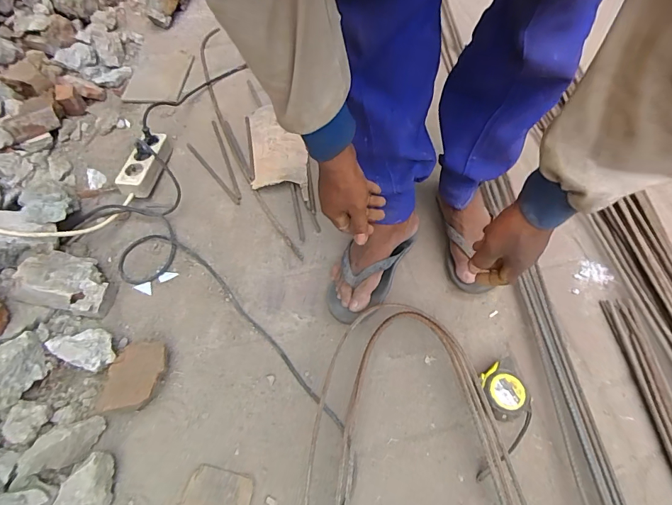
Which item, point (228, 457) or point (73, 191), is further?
point (73, 191)

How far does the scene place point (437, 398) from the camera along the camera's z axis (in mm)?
622

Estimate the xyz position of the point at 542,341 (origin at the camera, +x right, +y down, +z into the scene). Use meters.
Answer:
(0.327, 0.141, 0.630)

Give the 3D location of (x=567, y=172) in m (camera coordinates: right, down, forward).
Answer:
(0.196, -0.068, 0.337)

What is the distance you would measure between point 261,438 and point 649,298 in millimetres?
671

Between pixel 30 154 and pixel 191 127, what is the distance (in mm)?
346

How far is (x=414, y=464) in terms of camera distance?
22.76 inches

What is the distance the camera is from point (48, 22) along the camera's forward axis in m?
1.02

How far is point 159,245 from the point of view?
0.77m

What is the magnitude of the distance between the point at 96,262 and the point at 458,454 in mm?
702

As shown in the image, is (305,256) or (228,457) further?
(305,256)

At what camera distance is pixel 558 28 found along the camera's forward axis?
42.6 centimetres

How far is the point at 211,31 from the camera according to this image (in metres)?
1.08

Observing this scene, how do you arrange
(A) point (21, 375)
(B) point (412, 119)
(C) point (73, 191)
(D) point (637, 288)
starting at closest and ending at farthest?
(B) point (412, 119) → (A) point (21, 375) → (D) point (637, 288) → (C) point (73, 191)

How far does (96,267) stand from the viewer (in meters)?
0.72

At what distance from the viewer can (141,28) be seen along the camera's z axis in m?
1.11

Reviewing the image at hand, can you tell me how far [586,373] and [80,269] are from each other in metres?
0.86

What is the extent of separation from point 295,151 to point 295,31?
1.769 ft

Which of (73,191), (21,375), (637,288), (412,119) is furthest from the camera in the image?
(73,191)

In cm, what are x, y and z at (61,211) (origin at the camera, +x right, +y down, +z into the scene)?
(-50.2, -7.4, 72.8)

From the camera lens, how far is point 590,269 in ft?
2.32

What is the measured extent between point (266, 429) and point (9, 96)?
0.96m
